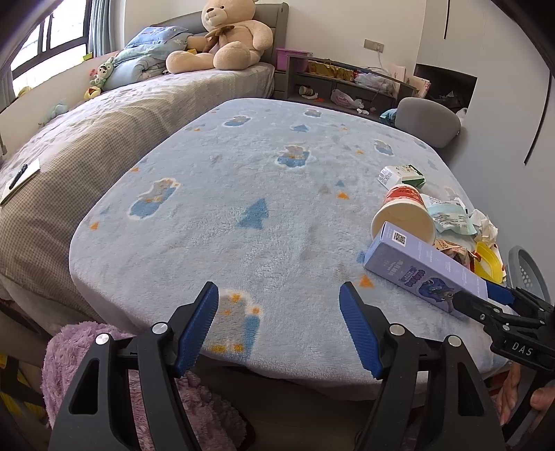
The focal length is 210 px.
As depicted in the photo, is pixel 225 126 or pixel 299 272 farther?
pixel 225 126

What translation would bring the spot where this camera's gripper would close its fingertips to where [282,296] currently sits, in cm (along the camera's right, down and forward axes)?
(0.3, 1.7, 4.9)

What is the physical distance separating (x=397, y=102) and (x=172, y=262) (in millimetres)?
1719

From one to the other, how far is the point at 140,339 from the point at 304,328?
0.129 metres

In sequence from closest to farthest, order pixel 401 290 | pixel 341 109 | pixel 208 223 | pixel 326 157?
1. pixel 401 290
2. pixel 208 223
3. pixel 326 157
4. pixel 341 109

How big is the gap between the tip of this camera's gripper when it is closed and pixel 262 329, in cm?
5.0

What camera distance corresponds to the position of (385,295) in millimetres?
186

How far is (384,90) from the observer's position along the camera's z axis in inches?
46.14

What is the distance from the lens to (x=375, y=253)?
0.608 ft

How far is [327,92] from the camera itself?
1270 mm

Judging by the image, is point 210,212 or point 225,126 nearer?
point 210,212

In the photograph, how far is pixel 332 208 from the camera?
0.855 feet

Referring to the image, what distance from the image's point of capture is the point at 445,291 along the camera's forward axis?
156 mm

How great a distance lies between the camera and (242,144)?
356 millimetres

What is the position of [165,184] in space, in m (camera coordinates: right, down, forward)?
(-0.163, -0.075, 0.269)

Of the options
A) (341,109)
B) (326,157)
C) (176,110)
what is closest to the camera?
(326,157)

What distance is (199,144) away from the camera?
353 millimetres

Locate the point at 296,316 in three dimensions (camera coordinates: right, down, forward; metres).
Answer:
(0.014, 0.066, 0.169)

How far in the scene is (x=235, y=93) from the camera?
839 mm

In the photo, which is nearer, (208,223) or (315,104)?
(208,223)

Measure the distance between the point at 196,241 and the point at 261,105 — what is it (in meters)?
0.518

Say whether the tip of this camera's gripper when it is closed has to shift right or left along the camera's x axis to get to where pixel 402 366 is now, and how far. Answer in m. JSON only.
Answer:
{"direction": "right", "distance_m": 0.042}

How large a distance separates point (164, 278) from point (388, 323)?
185 mm

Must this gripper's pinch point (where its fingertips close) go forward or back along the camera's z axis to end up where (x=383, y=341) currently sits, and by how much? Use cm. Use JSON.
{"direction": "back", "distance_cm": 6.1}

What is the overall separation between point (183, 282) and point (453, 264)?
26.4 centimetres

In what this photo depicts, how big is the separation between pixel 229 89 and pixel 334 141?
695 mm

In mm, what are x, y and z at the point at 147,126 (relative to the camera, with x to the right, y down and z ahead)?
(-351, -297, 435)
